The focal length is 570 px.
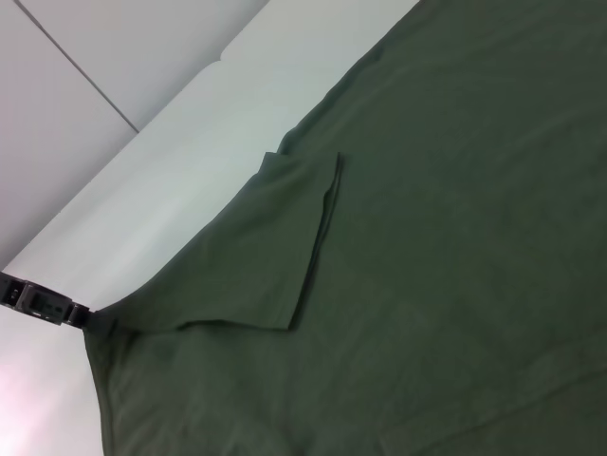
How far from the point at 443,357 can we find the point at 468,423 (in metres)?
0.042

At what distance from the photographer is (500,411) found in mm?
300

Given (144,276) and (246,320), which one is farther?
(144,276)

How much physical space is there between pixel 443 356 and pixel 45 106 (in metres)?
0.653

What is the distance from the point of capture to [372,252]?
42.3 centimetres

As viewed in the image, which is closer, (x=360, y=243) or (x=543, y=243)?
(x=543, y=243)

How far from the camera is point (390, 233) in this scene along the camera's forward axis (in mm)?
425

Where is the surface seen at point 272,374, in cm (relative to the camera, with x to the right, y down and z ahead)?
(-2.5, 10.0, 39.9)

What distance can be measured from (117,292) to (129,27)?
1.339 feet

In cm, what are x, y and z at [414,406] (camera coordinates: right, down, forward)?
(6.0, 10.0, 32.7)

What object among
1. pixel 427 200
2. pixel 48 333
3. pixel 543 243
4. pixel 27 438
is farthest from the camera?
pixel 48 333

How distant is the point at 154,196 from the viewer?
67.2 centimetres

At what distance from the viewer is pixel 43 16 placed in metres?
0.735

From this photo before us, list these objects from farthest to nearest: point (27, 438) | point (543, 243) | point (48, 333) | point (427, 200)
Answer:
1. point (48, 333)
2. point (27, 438)
3. point (427, 200)
4. point (543, 243)

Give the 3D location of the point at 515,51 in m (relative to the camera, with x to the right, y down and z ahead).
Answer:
(0.173, -0.149, 0.487)

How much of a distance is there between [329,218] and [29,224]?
51.2cm

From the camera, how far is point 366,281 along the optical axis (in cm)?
40.8

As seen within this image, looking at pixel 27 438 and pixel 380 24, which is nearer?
pixel 27 438

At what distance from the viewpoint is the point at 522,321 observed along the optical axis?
32.6cm

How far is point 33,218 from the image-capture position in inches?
31.29

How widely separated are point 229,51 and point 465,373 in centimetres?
64.9

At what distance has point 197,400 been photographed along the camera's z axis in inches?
16.52

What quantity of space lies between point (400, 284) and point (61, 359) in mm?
354
